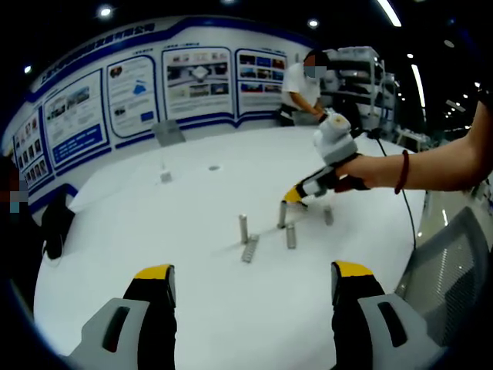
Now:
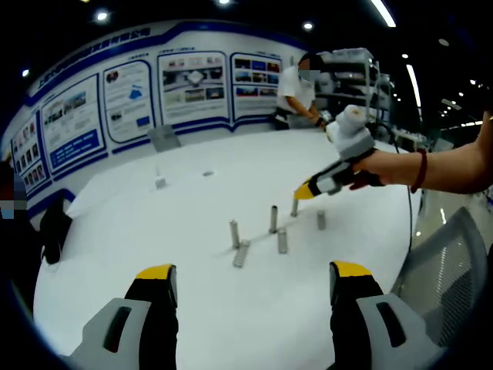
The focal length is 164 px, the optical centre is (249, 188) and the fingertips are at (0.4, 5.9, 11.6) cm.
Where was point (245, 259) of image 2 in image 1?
[254, 254]
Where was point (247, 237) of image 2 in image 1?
[256, 232]
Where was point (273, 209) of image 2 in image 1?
[282, 204]
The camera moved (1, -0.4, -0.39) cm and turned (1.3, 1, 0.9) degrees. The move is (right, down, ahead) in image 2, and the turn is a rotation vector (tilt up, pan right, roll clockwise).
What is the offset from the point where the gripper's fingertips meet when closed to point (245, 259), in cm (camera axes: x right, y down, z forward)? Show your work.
In image 1: (254, 254)
Lens distortion: small
Corrected for the turn = (254, 254) rotated by (-1.3, -1, -0.9) degrees = (252, 258)
Parallax in x = 252 - 245 = 7 px, too small to triangulate
Estimated depth ~ 25.3 cm
Right of the camera ~ -0.7 cm
Down from the camera ~ 11.7 cm
Offset = (right, down, depth) - fingertips = (-0.7, 11.7, 25.3) - (0.4, 5.9, 11.6) = (-1.1, 5.8, 13.7) cm
Is that point where the fingertips would close? no
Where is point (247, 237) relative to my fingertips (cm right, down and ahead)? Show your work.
In image 1: (256, 232)
Lens distortion: small
Corrected for the turn = (256, 232) rotated by (-1.3, -1, -0.9) degrees = (254, 236)
Parallax in x = 254 - 247 = 7 px, too small to triangulate
Estimated depth ~ 29.8 cm
Right of the camera ~ -0.4 cm
Down from the camera ~ 9.2 cm
Offset = (right, down, depth) - fingertips = (-0.4, 9.2, 29.8) - (0.4, 5.9, 11.6) = (-0.8, 3.3, 18.2) cm
Is that point where the fingertips would close? no
